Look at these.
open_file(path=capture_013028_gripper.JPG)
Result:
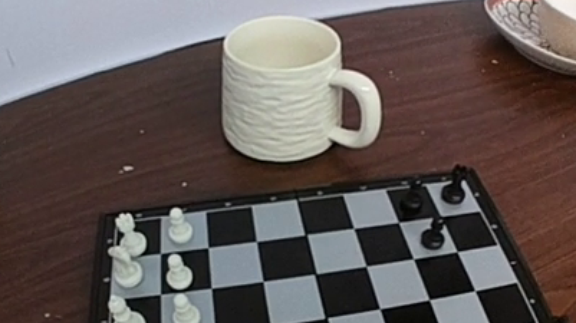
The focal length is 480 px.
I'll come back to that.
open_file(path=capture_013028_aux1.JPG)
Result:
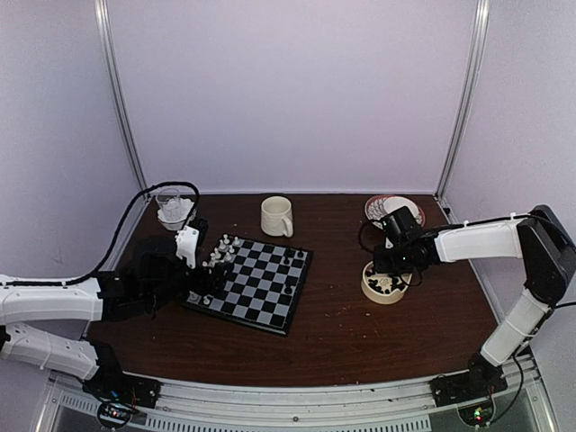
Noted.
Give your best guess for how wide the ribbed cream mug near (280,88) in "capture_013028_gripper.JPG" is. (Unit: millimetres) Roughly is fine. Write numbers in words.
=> one hundred twenty millimetres
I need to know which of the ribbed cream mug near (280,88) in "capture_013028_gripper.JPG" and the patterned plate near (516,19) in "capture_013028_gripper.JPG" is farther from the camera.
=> the patterned plate
